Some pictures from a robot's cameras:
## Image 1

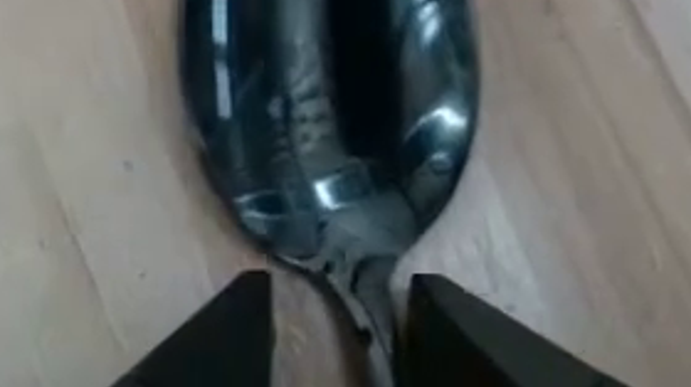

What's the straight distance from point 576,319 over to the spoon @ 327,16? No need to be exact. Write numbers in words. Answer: Two inches.
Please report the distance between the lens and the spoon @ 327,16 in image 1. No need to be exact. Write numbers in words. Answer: Three inches.
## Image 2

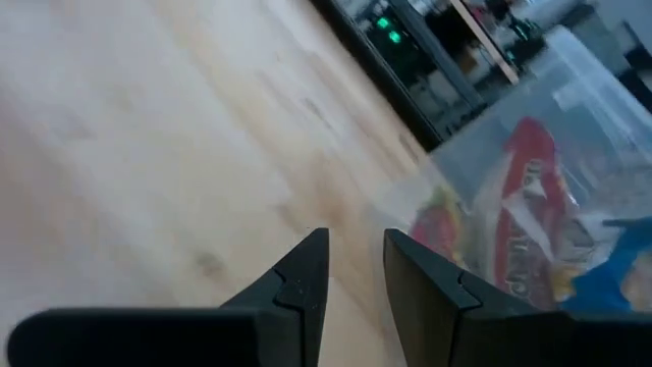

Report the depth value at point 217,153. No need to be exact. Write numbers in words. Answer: Seven inches.
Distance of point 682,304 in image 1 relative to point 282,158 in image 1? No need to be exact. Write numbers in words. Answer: Two inches.
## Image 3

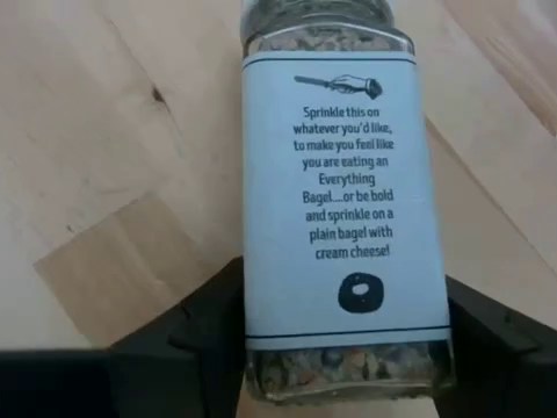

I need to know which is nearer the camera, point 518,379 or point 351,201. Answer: Point 518,379.
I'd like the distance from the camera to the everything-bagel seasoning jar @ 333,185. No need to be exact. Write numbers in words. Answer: Three inches.
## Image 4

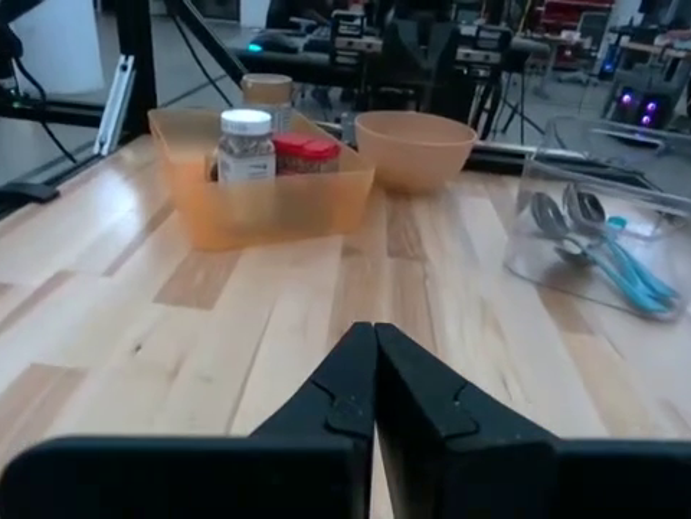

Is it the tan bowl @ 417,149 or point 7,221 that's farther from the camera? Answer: The tan bowl @ 417,149.
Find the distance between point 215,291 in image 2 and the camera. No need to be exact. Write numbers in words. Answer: Six inches.
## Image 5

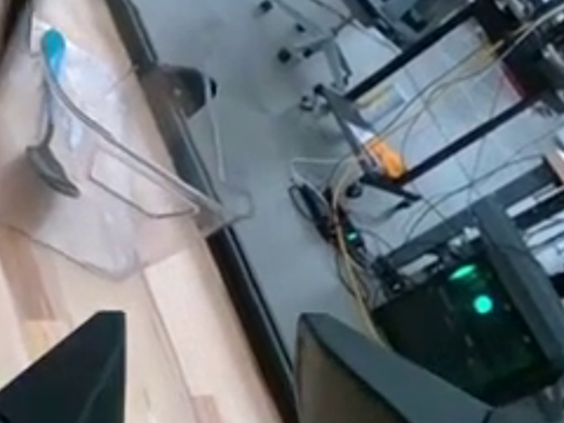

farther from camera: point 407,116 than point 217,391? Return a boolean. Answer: True
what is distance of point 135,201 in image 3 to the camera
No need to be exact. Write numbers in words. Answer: Five inches.
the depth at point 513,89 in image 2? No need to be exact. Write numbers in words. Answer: Seven inches.
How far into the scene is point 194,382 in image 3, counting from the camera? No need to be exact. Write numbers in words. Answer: Two inches.
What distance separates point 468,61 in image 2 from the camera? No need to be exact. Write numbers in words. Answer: One hundred thirteen inches.
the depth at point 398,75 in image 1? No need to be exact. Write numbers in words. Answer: Three inches.
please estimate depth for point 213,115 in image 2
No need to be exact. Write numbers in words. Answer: Seven inches.
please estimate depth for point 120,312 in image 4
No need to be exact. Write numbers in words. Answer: Thirteen inches.
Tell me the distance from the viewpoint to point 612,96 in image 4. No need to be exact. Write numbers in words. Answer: One hundred sixty-nine inches.
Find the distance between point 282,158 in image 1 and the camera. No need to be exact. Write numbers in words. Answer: Three inches.
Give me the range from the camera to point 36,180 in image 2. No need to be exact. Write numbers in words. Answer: Five inches.
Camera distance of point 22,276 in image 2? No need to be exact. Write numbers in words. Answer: Four inches.
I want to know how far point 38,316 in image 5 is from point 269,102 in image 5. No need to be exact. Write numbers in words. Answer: One hundred twenty-five inches.
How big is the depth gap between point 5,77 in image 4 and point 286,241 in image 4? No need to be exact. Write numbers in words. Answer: Ten inches.
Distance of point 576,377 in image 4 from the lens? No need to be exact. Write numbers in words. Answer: Thirteen inches.
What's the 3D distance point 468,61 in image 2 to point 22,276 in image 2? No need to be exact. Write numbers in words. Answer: One hundred twenty-eight inches.
